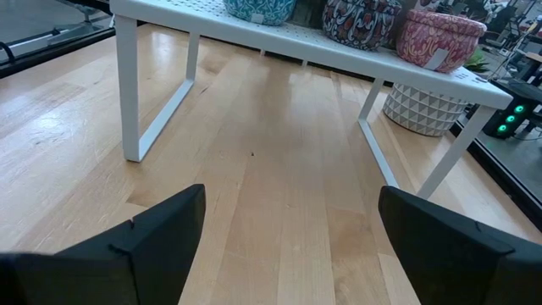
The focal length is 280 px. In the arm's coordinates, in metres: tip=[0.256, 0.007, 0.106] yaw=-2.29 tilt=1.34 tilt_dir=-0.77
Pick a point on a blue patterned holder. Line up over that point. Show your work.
Blue patterned holder: pixel (258, 13)
Where the gripper would land: below the image
Error right in the image: about -0.030 m
Error up in the image: about 0.154 m
Image right, in the arm's axes = (cos(yaw), sin(yaw)) = (cos(-2.29), sin(-2.29)) = (-0.659, -0.752)
Image up, in the arm's axes = (-sin(yaw), cos(yaw)) = (0.752, -0.659)
Move = error right * image right + error up * image up = -0.030 * (-0.659, -0.752) + 0.154 * (0.752, -0.659) = (0.136, -0.079) m
Goal = tip + move = (0.256, 0.007) + (0.136, -0.079) = (0.392, -0.072) m
Distance to move = sqrt(0.136^2 + (-0.079)^2) = 0.157 m
Lined up before the move (within 0.02 m)? 0.157 >= 0.02, so no
